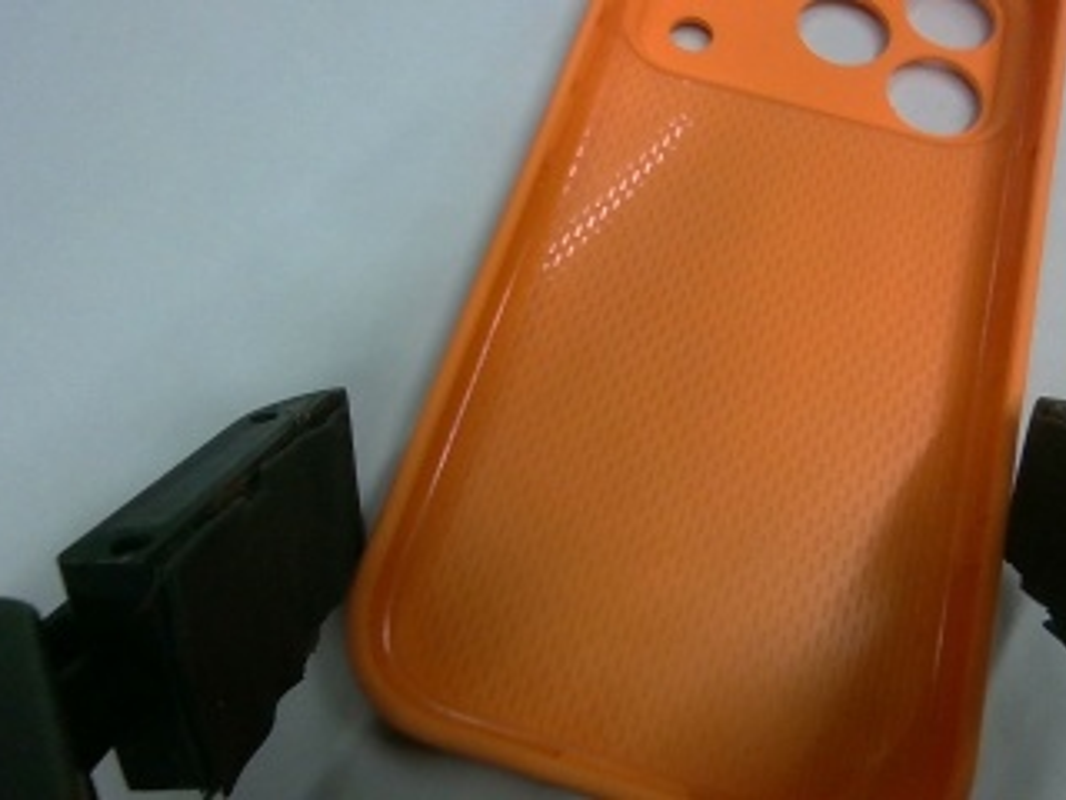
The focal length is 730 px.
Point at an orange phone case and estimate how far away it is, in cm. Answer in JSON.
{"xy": [677, 591], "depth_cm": 9.6}
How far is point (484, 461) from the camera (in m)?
0.102
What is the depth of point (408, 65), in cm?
12.6
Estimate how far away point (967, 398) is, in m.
0.106
